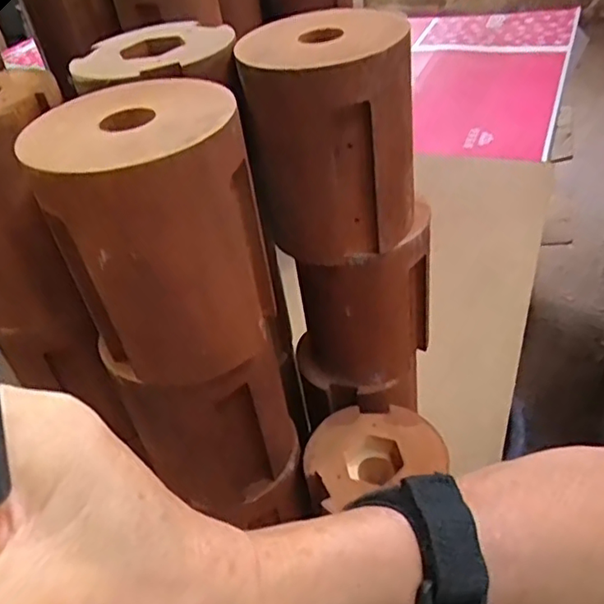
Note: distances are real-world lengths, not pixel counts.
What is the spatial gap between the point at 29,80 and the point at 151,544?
0.219 meters

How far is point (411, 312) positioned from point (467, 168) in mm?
391

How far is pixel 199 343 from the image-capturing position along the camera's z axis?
0.239 meters

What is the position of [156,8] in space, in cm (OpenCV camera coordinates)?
(-10.5, -21.2, 43.0)

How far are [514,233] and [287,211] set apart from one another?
41.2 centimetres

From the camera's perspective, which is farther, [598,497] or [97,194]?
[598,497]

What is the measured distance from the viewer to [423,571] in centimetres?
19.4

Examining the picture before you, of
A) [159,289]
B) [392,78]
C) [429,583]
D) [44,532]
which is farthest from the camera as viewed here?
[392,78]

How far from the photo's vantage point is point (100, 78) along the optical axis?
26.1 cm

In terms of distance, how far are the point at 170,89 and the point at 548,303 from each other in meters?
1.464

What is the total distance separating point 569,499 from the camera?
0.232 metres

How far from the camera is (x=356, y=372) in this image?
0.366 metres

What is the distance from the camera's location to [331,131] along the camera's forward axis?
25.7 cm

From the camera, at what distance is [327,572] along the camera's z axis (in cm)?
17.5

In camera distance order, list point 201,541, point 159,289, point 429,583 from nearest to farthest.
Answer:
1. point 201,541
2. point 429,583
3. point 159,289

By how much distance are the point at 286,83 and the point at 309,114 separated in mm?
16

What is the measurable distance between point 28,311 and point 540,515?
0.800 ft

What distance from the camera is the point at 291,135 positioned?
26.2cm

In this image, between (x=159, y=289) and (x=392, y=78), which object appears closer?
(x=159, y=289)

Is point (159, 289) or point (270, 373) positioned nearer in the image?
point (159, 289)

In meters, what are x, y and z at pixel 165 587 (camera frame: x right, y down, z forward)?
(-0.032, 0.067, 0.138)

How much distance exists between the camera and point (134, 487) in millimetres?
145

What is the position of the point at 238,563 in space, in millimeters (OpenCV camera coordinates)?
(-17, 72, 162)
